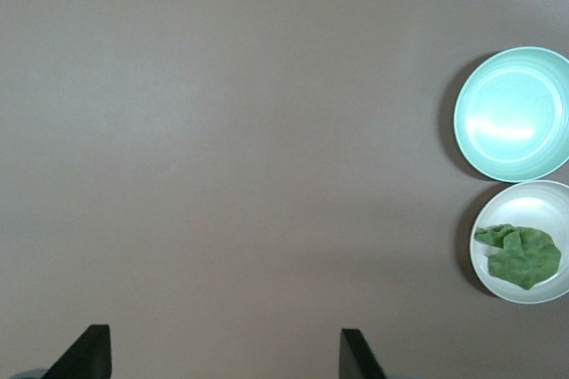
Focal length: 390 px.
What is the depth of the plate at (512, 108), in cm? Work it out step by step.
True size: about 19.6 cm
Edge pixels: (511, 49), (511, 181)
Apparent size = 181 - 49 = 132 px
Depth = focal length * true size / apparent size = 390 * 19.6 / 132 = 57.9 cm
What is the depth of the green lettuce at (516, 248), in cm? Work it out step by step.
True size: about 9.3 cm
Edge pixels: (512, 283), (520, 226)
Apparent size = sqrt((520 - 512)^2 + (283 - 226)^2) = 58 px
Depth = focal length * true size / apparent size = 390 * 9.3 / 58 = 62.5 cm
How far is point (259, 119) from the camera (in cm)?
60.9
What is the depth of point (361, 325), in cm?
65.2
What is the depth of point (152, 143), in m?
0.619
